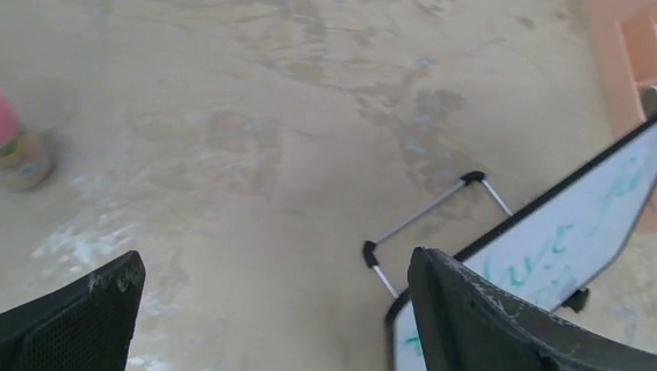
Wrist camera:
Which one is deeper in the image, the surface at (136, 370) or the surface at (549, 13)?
surface at (549, 13)
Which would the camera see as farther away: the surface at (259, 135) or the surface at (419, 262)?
surface at (259, 135)
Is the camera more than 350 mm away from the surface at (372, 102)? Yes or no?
yes
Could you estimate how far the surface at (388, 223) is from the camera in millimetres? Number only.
488
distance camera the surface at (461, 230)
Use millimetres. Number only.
506
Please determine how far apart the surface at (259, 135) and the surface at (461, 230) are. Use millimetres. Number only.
222
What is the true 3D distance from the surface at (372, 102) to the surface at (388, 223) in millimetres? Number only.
128
